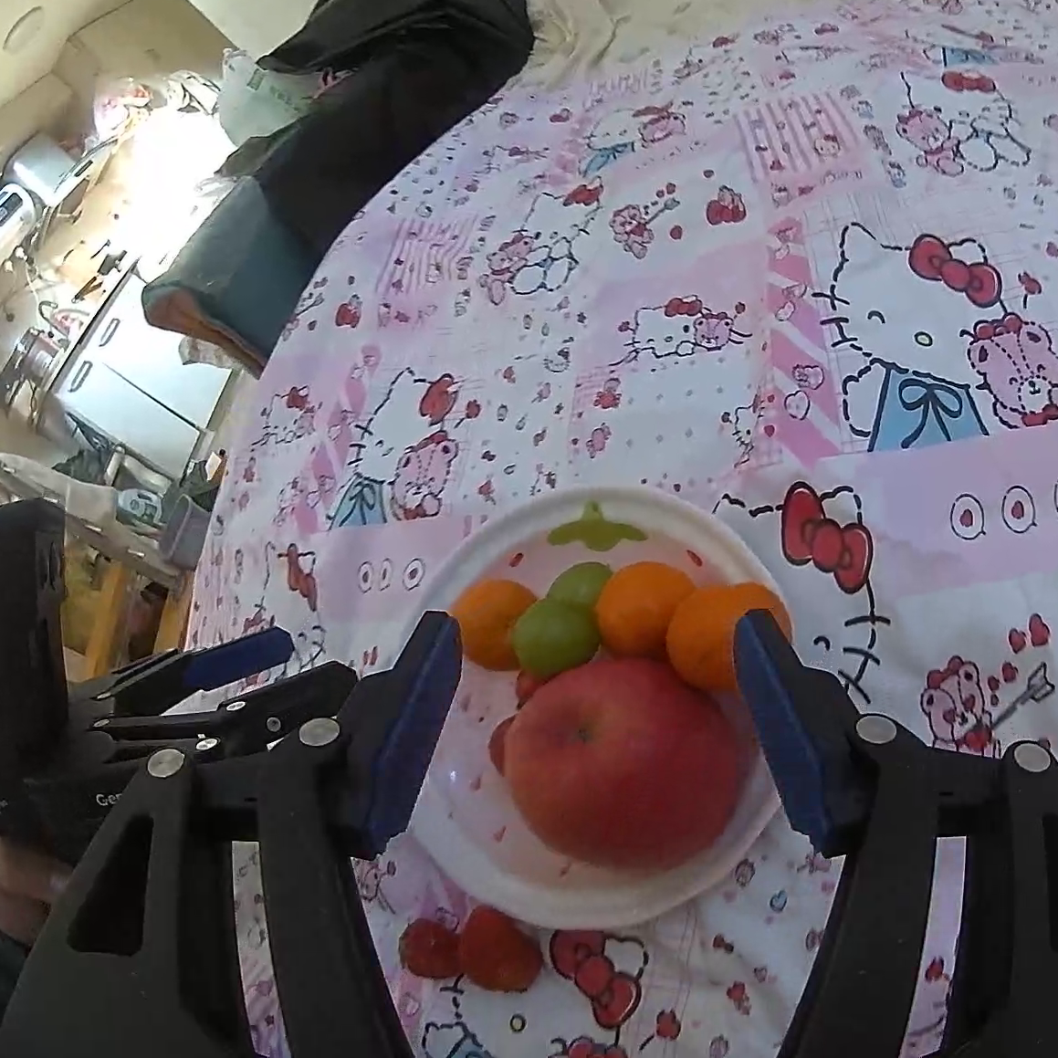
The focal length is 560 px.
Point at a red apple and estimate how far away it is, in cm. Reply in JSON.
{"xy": [626, 767], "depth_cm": 15.3}
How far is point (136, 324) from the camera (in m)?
1.82
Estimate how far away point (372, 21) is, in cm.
74.3
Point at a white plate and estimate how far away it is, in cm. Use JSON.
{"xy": [469, 824], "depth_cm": 22.3}
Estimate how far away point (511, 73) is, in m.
0.85
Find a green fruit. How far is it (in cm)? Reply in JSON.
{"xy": [555, 635], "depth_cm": 21.1}
